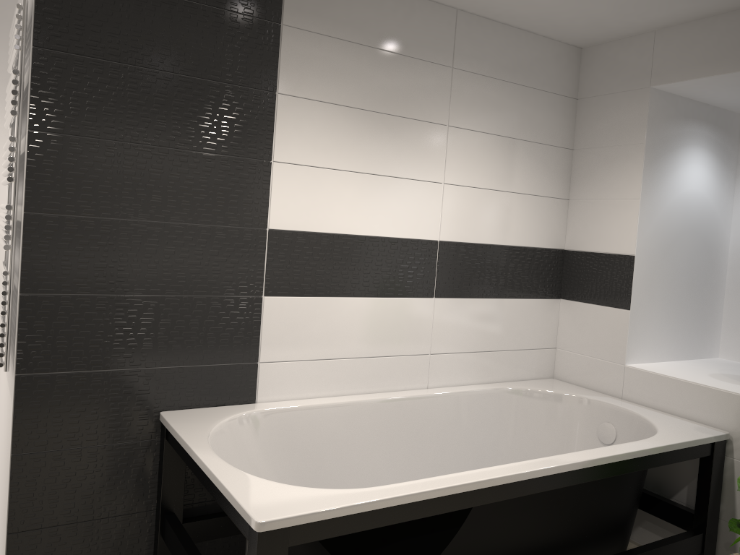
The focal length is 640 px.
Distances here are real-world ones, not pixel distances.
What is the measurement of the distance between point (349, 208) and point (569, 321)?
1502 mm

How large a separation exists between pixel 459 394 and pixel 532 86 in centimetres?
165

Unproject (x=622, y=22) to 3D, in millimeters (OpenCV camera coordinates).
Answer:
(1229, -1137, 3116)

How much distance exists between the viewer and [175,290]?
8.11 feet

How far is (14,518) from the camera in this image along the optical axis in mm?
2236

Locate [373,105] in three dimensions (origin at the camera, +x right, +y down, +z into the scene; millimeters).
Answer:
(18, -680, 2878)

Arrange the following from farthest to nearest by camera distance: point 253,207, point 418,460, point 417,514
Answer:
point 418,460 > point 253,207 > point 417,514

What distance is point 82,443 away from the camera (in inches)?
91.9

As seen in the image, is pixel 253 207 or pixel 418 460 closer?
pixel 253 207

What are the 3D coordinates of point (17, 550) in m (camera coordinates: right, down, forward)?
(-1.24, 1.03, 2.25)

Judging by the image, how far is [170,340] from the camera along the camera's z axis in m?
2.48

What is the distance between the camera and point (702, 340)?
359 cm

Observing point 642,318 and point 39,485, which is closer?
point 39,485

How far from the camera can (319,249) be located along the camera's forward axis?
2786 millimetres

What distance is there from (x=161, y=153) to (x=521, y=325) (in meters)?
2.07

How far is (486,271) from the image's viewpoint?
10.8ft

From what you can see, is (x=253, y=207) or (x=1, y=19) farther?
(x=1, y=19)

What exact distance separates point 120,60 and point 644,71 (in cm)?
246

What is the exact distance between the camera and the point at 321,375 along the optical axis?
2839 mm

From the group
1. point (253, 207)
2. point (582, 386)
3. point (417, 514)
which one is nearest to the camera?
point (417, 514)

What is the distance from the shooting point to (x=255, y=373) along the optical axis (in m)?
2.67

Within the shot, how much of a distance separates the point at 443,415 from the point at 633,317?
109cm

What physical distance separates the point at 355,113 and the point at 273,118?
39 centimetres
